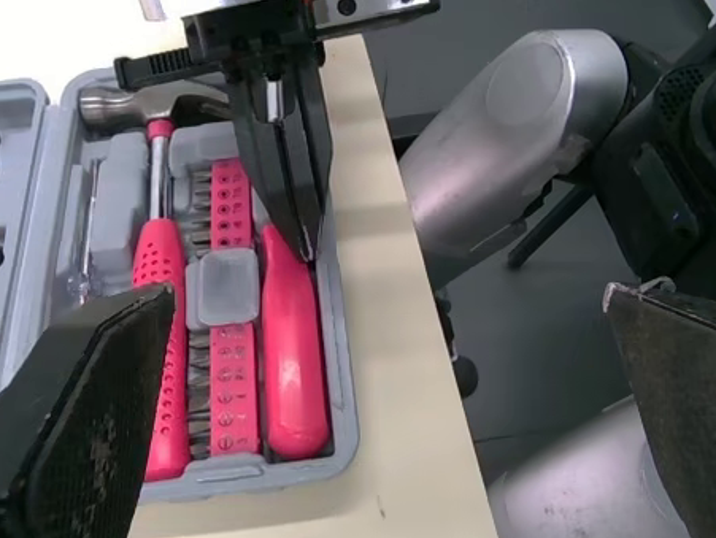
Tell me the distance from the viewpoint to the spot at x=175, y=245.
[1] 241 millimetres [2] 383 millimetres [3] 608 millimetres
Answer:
1
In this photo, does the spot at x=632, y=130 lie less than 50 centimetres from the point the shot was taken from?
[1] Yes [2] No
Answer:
1
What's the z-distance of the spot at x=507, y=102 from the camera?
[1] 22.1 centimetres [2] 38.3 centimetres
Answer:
2
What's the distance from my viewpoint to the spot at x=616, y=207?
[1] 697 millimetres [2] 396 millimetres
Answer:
2
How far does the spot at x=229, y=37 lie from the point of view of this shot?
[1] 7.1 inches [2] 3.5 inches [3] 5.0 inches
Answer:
1
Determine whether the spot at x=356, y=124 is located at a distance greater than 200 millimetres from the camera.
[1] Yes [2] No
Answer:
1
